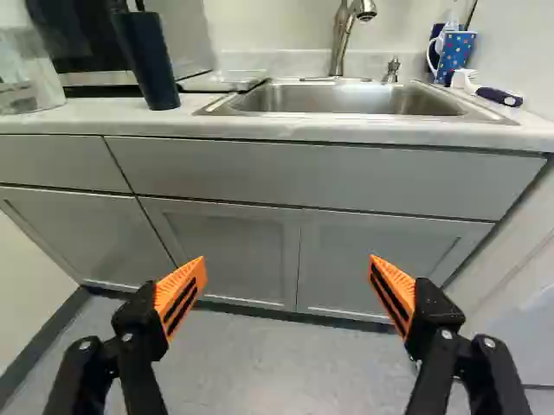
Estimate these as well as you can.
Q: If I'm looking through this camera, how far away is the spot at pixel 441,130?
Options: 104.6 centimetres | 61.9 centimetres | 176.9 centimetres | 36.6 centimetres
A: 36.6 centimetres
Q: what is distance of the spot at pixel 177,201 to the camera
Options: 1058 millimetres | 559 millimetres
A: 559 millimetres
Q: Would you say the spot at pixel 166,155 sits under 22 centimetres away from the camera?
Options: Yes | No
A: No
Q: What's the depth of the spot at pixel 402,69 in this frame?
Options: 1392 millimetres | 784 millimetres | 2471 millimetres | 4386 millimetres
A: 784 millimetres
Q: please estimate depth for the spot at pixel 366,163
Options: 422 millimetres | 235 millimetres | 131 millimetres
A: 422 millimetres
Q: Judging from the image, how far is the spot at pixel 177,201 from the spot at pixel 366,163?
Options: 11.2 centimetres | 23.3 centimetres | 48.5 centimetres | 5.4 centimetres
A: 48.5 centimetres
